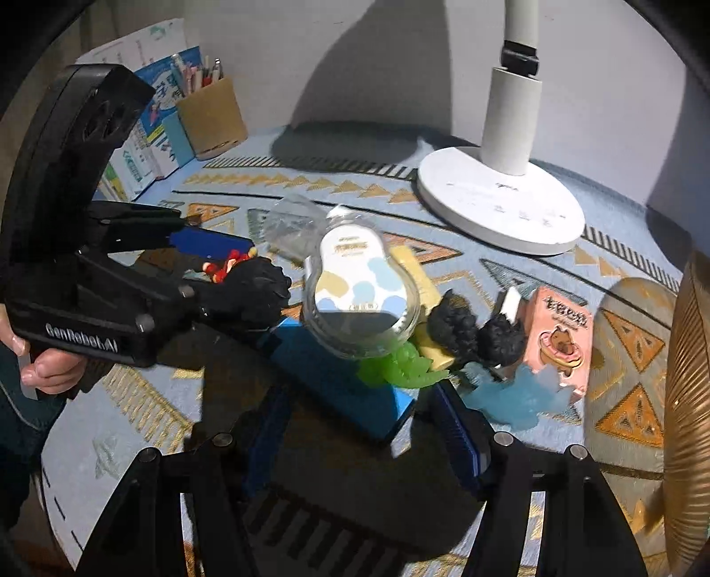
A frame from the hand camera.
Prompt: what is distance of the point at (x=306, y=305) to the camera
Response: 4 inches

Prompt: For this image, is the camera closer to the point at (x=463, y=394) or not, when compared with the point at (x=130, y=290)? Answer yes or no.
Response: no

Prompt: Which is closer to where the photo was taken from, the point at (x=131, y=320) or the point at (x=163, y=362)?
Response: the point at (x=131, y=320)

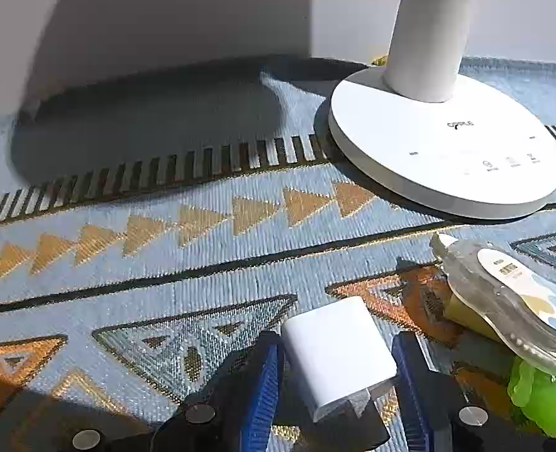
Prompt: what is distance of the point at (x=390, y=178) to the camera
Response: 7 inches

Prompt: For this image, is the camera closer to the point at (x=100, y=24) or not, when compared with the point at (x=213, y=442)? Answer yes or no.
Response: no

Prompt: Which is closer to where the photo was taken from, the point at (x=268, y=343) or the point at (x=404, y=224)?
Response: the point at (x=268, y=343)

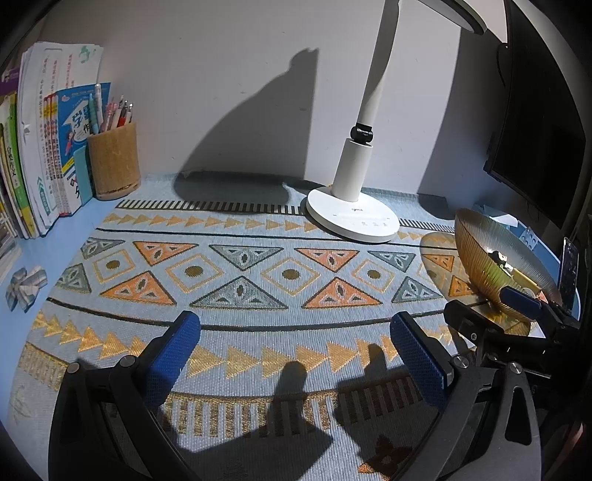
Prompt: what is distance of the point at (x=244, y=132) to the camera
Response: 14 inches

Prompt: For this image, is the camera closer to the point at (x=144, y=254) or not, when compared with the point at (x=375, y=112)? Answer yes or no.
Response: yes

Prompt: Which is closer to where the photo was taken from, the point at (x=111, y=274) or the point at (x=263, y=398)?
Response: the point at (x=263, y=398)

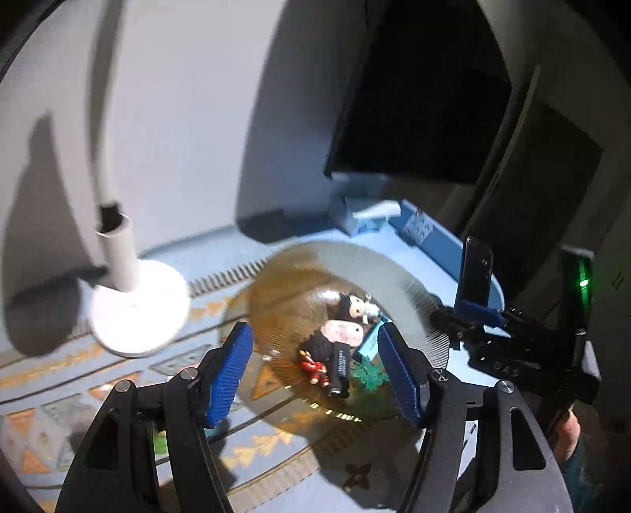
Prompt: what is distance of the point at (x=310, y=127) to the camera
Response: 15 inches

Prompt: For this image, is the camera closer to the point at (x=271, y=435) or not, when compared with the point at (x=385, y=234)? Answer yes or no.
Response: yes

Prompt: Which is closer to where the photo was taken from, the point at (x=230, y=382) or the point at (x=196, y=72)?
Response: the point at (x=230, y=382)

